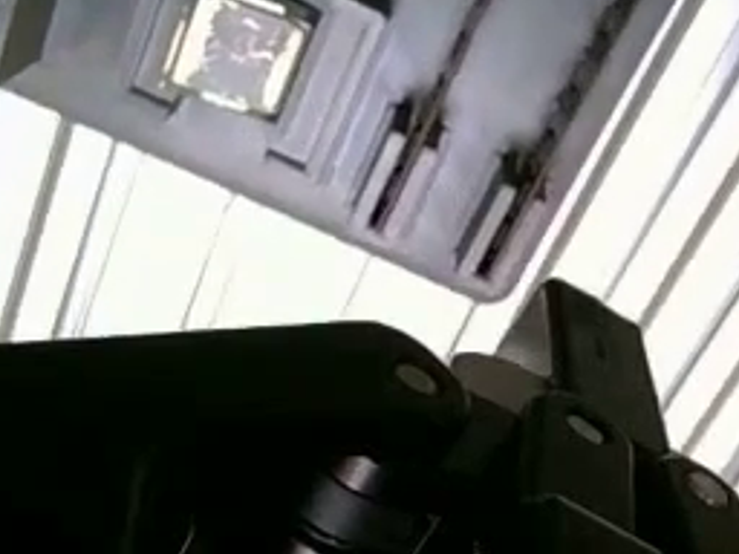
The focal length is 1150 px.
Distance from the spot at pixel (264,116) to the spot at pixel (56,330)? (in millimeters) ~113 millimeters
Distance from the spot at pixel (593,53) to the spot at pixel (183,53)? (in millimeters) ~118 millimeters
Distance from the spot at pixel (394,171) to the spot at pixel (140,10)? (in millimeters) ~84 millimeters
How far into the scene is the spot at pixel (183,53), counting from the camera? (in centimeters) It's about 34.4 centimeters away.
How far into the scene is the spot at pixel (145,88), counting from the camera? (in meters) 0.351 meters from the camera.
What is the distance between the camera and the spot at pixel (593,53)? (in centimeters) About 33.8 centimeters from the camera.
